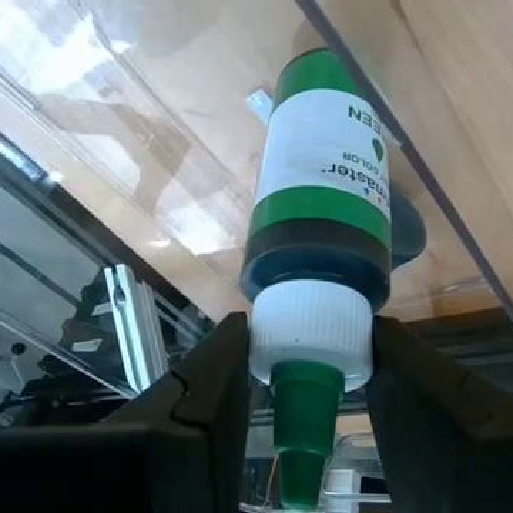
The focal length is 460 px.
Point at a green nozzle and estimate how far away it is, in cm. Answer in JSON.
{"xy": [307, 382], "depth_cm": 8.9}
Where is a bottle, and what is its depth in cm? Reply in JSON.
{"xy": [317, 264], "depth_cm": 9.8}
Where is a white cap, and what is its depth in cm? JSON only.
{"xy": [311, 325], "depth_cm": 8.9}
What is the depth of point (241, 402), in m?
0.09
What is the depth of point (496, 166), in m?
0.18
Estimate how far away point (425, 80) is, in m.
0.16
